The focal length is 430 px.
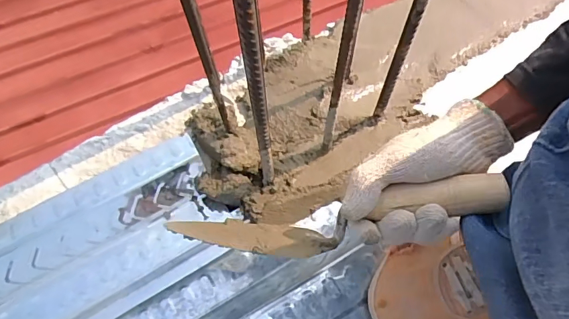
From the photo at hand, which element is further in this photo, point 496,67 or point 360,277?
point 496,67

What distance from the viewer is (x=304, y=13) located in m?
0.60

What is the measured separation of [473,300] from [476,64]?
388 millimetres

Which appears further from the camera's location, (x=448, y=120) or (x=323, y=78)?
(x=323, y=78)

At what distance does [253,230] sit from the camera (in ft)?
1.42

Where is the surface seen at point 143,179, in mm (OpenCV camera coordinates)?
(-177, 25, 535)

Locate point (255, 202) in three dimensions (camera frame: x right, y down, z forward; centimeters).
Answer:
(-3.6, 5.2, 52.2)

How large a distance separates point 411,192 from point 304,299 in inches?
6.98

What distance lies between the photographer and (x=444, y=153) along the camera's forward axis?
13.92 inches

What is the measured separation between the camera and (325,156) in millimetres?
554

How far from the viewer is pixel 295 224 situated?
0.54 m

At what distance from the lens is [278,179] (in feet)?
1.72

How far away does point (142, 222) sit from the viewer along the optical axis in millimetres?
546

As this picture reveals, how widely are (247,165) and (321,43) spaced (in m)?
0.24

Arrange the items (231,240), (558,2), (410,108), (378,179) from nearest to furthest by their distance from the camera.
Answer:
(378,179) → (231,240) → (410,108) → (558,2)

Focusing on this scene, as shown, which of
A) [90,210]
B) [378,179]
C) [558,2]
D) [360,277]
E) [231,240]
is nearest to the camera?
[378,179]

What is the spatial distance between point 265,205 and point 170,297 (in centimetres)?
15.6

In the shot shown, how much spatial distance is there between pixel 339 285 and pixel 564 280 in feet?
1.20

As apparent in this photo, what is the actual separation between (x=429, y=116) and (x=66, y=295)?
514 mm

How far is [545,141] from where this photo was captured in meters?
0.16

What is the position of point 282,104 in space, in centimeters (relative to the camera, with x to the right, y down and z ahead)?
(-0.2, -8.1, 61.9)

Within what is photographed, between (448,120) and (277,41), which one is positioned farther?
(277,41)

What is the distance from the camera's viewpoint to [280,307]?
0.46m
